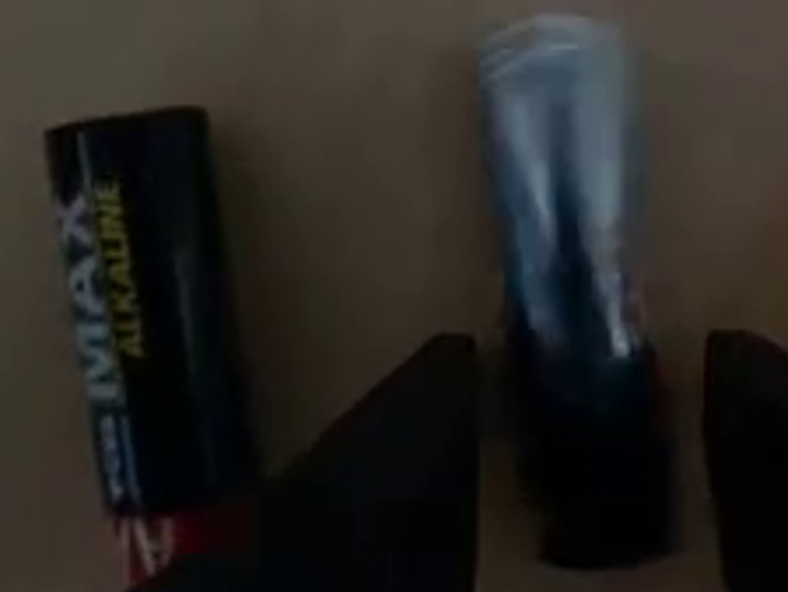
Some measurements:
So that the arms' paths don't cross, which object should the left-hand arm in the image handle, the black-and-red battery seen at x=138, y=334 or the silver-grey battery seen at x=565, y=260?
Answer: the black-and-red battery
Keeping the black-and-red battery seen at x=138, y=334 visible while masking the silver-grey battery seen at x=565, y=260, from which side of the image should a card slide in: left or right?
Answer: right
